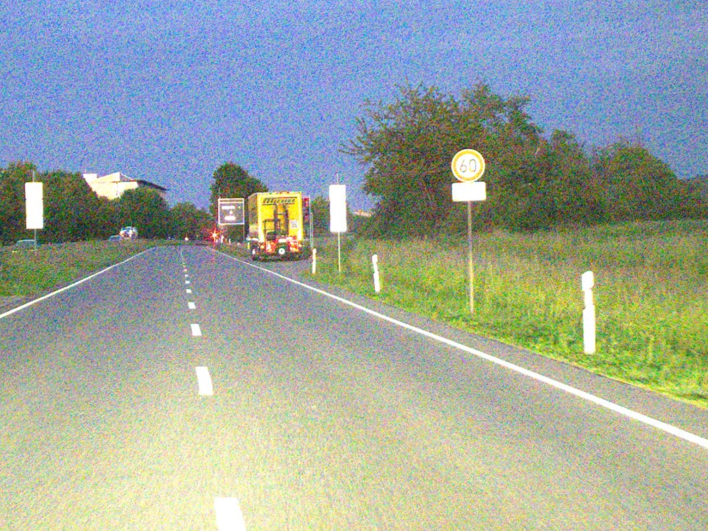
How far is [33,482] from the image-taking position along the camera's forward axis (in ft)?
41.3

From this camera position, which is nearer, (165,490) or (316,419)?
(165,490)

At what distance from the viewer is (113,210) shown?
252 feet

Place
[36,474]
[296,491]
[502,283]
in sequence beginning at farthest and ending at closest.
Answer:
1. [502,283]
2. [36,474]
3. [296,491]

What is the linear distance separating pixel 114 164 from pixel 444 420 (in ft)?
199

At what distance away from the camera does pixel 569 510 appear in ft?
37.9

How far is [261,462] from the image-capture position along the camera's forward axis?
45.3 ft

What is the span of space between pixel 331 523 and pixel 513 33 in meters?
27.8

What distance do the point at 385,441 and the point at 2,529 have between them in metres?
5.13

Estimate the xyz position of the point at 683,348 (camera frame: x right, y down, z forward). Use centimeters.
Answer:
(392, 99, 2488)

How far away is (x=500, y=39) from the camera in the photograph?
125 ft

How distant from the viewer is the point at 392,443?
15.1m

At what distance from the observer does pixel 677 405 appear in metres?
18.7

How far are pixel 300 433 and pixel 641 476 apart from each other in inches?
135

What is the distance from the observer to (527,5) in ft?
125

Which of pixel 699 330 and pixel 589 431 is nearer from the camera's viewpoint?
pixel 589 431

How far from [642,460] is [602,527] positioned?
3.28 m

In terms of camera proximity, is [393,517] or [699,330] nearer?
[393,517]

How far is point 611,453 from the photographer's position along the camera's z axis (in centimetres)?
1455

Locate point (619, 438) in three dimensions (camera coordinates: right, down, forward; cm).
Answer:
(198, 128, 1559)

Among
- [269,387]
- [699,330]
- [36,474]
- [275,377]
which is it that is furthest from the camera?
[699,330]

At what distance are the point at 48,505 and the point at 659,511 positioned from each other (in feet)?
11.1

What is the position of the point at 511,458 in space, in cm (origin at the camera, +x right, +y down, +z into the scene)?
(107, 130, 1415)
